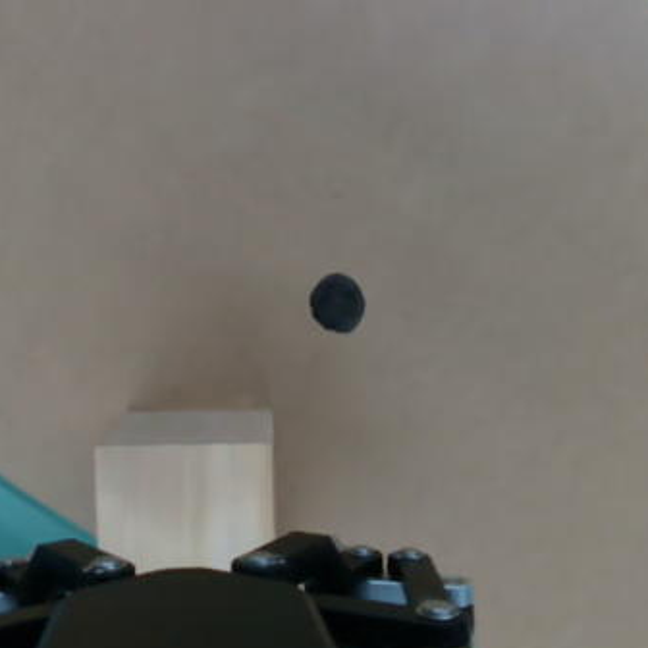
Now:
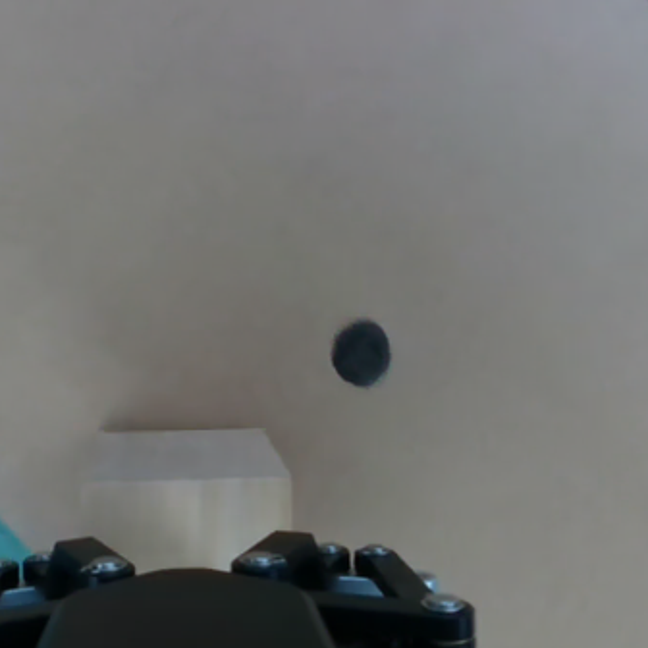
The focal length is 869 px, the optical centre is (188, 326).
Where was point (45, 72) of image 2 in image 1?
[10, 140]
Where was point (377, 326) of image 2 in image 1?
[347, 277]
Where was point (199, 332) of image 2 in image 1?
[192, 321]
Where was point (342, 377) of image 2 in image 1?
[323, 326]
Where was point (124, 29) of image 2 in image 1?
[64, 86]
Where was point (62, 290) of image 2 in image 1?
[70, 314]
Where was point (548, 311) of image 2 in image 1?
[498, 222]
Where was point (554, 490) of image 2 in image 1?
[549, 383]
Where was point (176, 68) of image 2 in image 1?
[114, 105]
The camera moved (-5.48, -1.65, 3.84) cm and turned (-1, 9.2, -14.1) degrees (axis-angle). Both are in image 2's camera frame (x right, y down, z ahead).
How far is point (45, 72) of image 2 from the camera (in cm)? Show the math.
Match in image 1: (10, 140)
Lens distortion: small
With the camera's turn undone = (10, 140) rotated by (1, -9.2, 14.1) degrees = (-85, 59)
Parallax in x = -85 - 45 = -130 px
Pixels from centre = -85 - 188 = -273 px
Depth = (focal length * move right - pixels from centre * move ahead) / parallax = (869 * (-5.48) - (-273) * 3.84) / (-130) = (-4762.12 - (-1048.32)) / (-130) = -3713.8 / (-130) = 28.6 cm
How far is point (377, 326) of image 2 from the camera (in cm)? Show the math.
Match in image 1: (347, 277)
Lens distortion: small
With the camera's turn undone = (347, 277) rotated by (1, -9.2, 14.1) degrees = (216, 286)
Parallax in x = 216 - 377 = -161 px
Pixels from centre = 216 - 188 = 28 px
Depth = (focal length * move right - pixels from centre * move ahead) / parallax = (869 * (-5.48) - 28 * 3.84) / (-161) = (-4762.12 - 107.52) / (-161) = -4869.64 / (-161) = 30.2 cm
